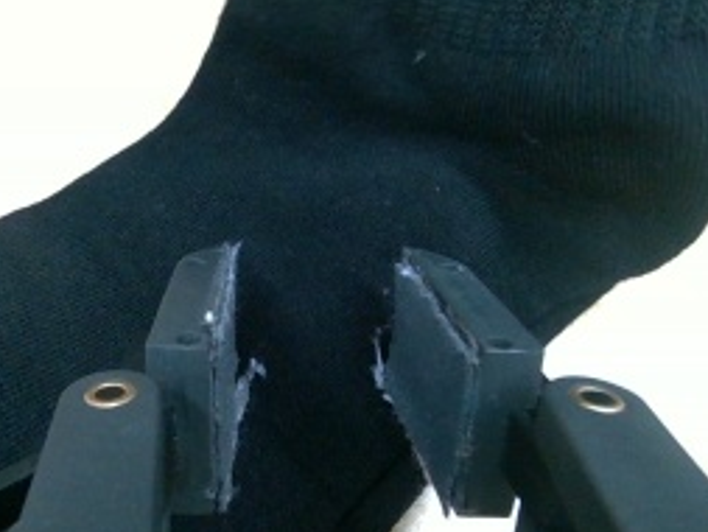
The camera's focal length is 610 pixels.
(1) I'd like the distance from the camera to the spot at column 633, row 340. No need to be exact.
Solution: 12cm
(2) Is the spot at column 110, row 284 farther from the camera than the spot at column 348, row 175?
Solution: No
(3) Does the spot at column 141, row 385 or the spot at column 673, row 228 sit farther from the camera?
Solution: The spot at column 673, row 228
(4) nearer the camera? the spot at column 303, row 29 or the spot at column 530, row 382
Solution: The spot at column 530, row 382
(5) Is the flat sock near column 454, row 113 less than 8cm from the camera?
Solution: No
